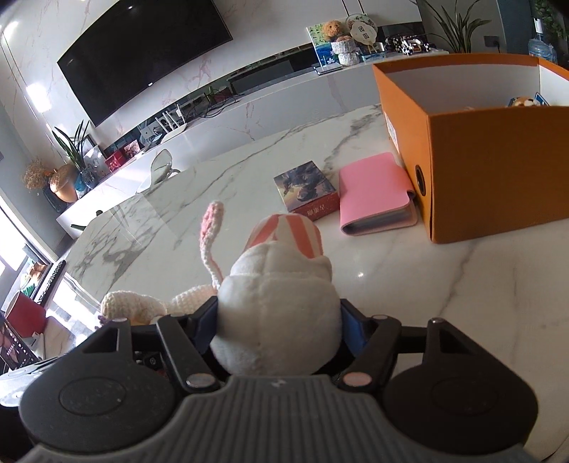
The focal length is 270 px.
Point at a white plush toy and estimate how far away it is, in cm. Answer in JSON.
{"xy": [277, 306], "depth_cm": 11.3}
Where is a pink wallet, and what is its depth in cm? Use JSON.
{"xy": [373, 192], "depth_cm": 24.9}
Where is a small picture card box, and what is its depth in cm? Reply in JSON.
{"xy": [306, 189], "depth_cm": 29.3}
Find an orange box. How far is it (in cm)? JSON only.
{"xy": [498, 167], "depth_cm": 13.8}
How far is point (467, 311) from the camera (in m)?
0.154
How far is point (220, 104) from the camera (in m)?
1.584
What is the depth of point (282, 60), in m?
1.417
